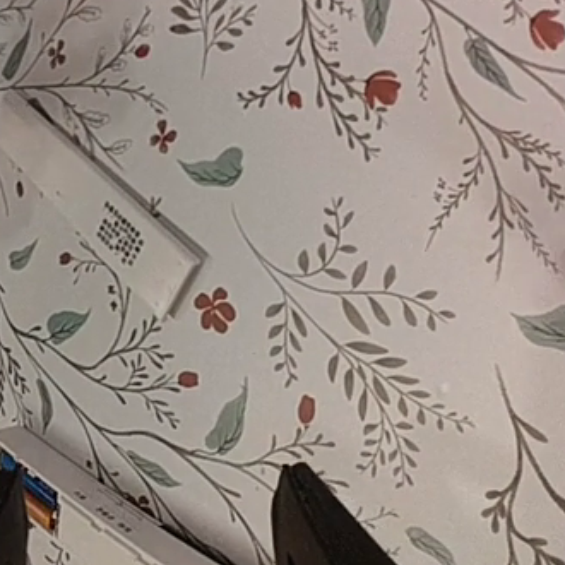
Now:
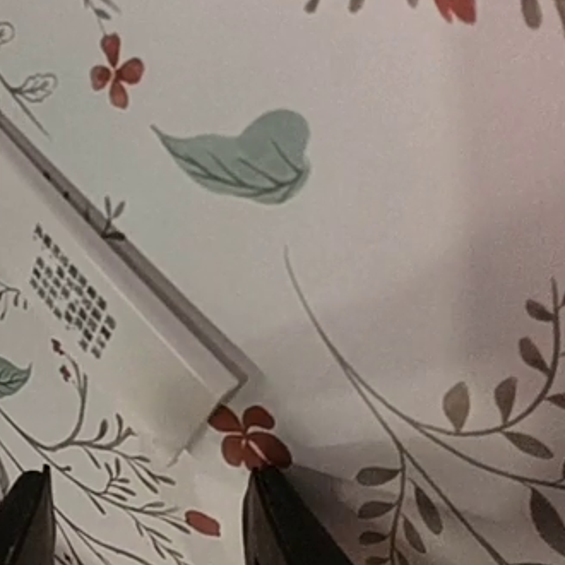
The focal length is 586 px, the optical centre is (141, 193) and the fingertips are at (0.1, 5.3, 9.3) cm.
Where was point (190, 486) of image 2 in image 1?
[183, 354]
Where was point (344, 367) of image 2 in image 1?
[256, 253]
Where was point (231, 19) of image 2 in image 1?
[215, 112]
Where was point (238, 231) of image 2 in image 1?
[213, 201]
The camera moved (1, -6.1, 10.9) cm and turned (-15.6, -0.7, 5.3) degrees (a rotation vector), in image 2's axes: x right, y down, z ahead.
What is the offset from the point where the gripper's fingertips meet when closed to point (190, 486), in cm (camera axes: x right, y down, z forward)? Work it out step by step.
Match in image 1: (183, 354)
Lens distortion: large, but it mostly cancels out here
Corrected for the turn = (183, 354) rotated by (15.6, 0.7, -5.3) degrees = (196, 186)
Parallax in y = 186 - 486 = -300 px
Pixels from centre = 186 - 193 = -7 px
Depth = (focal length · move down - pixels from centre · move ahead) / parallax = (586 · (-6.1) - (-7) · 10.9) / (-300) = (-3574.6 - (-76.3)) / (-300) = -3498.3 / (-300) = 11.7 cm
Right of the camera ≈ 1.1 cm
Down from the camera ≈ 6.4 cm
From the fingertips = (right, down, depth) - fingertips = (1.1, 6.4, 11.7) - (0.1, 5.3, 9.3) = (1.0, 1.1, 2.4) cm
Between the fingers? no
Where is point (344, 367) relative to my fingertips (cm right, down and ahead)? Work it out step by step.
Match in image 1: (256, 253)
Lens distortion: large, but it mostly cancels out here
Corrected for the turn = (256, 253) rotated by (15.6, 0.7, -5.3) degrees = (263, 81)
Parallax in y = 81 - 367 = -286 px
Pixels from centre = 81 - 193 = -112 px
Depth = (focal length · move down - pixels from centre · move ahead) / parallax = (586 · (-6.1) - (-112) · 10.9) / (-286) = (-3574.6 - (-1220.8)) / (-286) = -2353.8 / (-286) = 8.2 cm
Right of the camera ≈ 3.1 cm
Down from the camera ≈ 2.6 cm
From the fingertips = (right, down, depth) - fingertips = (3.1, 2.6, 8.2) - (0.1, 5.3, 9.3) = (3.0, -2.7, -1.1) cm
Between the fingers? no
